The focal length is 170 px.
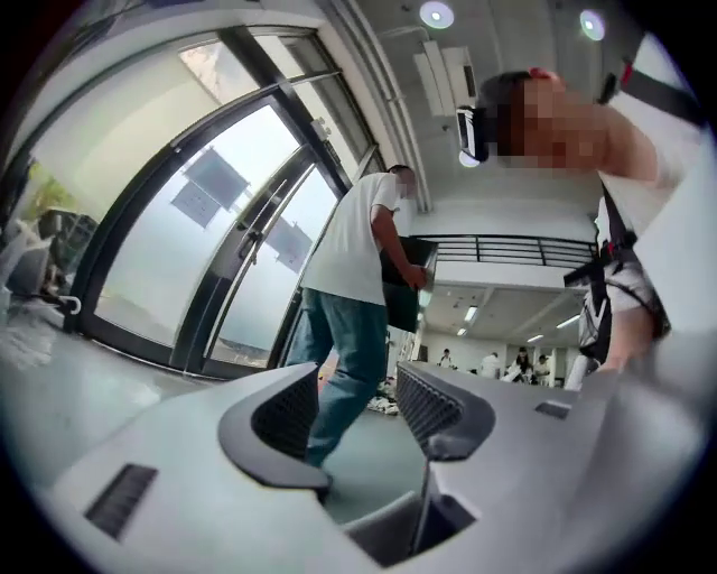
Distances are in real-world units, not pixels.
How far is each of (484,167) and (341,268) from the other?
190.52 inches

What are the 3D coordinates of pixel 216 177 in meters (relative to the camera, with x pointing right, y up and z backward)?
(-1.022, 0.797, -0.896)

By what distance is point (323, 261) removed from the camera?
680mm

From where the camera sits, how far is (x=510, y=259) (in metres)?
2.790

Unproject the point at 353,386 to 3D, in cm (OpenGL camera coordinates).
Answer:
(-1.2, -35.1, -54.6)

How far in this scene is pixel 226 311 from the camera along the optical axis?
1.046 m

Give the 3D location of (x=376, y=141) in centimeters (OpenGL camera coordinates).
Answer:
(40.5, 291.9, -278.4)

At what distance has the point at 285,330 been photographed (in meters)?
1.554

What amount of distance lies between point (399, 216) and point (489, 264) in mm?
2103

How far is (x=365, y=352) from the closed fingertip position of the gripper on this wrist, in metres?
0.506

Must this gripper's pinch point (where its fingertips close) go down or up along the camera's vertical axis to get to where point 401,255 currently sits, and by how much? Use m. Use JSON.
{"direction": "up", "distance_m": 0.184}

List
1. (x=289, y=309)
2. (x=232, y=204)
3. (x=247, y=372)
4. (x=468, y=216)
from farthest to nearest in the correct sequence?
(x=468, y=216), (x=289, y=309), (x=247, y=372), (x=232, y=204)

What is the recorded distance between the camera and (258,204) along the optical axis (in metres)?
1.197

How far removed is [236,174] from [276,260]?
80.0 centimetres

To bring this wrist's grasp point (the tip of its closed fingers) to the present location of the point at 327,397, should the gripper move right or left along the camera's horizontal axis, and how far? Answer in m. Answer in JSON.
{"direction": "left", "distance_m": 0.111}

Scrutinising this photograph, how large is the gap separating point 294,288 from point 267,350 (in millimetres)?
650

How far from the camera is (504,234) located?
2.996 m

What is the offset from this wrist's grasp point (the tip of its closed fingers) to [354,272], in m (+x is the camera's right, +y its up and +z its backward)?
(-0.017, 0.105, -0.521)

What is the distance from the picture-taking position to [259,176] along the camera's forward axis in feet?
3.863

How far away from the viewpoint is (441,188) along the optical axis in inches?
157.89

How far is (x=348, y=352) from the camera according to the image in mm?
584

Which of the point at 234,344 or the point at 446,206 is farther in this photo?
the point at 446,206

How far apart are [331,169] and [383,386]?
10.314 feet

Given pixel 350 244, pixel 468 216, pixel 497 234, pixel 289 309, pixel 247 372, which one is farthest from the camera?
pixel 468 216

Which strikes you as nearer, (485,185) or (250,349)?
(250,349)

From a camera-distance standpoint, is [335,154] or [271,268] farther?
[335,154]

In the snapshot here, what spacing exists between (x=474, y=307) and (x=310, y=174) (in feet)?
15.184
